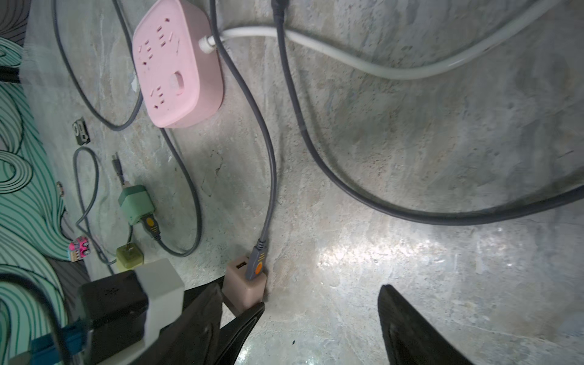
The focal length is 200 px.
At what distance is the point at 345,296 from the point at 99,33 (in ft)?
1.561

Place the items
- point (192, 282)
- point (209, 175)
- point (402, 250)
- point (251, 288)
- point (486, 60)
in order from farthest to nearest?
point (192, 282) → point (209, 175) → point (251, 288) → point (402, 250) → point (486, 60)

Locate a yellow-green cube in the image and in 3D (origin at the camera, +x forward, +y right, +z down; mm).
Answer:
(129, 257), at (359, -294, 126)

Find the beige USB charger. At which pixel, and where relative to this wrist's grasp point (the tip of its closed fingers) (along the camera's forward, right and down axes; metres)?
(243, 292), offset (0.108, -0.054, 0.053)

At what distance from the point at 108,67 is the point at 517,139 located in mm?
478

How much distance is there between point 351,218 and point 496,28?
0.134 m

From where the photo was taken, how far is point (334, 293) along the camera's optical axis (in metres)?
0.185

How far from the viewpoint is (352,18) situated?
0.140 m

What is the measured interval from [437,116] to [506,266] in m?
0.094

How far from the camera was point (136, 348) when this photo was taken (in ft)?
0.524

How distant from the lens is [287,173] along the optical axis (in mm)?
188

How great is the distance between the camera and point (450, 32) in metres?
0.117

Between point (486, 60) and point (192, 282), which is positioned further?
point (192, 282)

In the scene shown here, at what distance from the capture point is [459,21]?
11.4 cm

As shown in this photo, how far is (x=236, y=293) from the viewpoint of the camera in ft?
0.689

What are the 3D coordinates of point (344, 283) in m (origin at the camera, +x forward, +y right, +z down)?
(0.178, 0.041, 0.083)

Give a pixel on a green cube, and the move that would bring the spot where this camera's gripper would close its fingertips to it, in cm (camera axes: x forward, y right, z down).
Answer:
(136, 204), offset (20.9, -23.9, -1.7)

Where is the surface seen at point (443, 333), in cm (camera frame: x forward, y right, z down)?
(14.6, 10.5, 10.2)

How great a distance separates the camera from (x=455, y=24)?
0.377 ft
